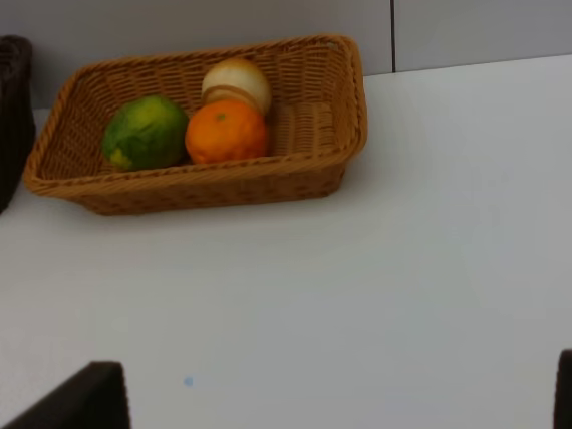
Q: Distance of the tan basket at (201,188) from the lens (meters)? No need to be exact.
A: 0.52 meters.
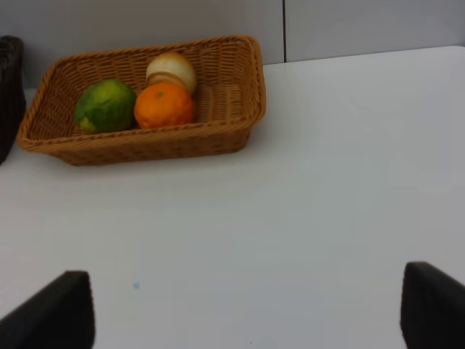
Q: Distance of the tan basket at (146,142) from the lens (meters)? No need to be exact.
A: 0.49 meters.
